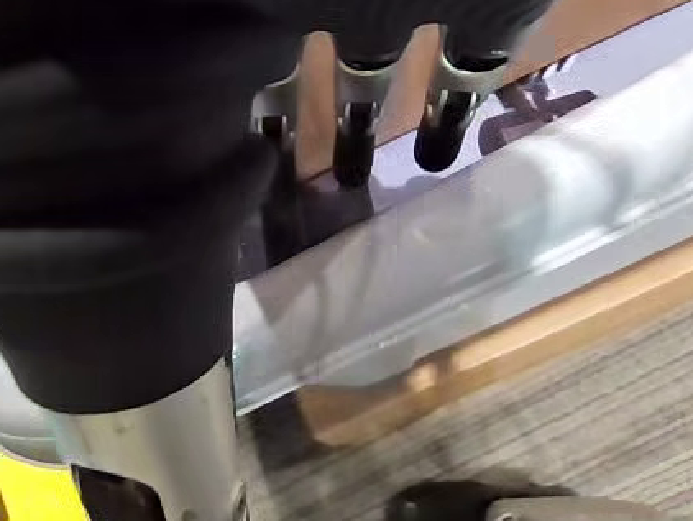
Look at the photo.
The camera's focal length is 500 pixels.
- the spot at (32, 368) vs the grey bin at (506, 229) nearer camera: spot at (32, 368)
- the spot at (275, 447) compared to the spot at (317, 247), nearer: spot at (317, 247)
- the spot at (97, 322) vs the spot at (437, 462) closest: spot at (97, 322)
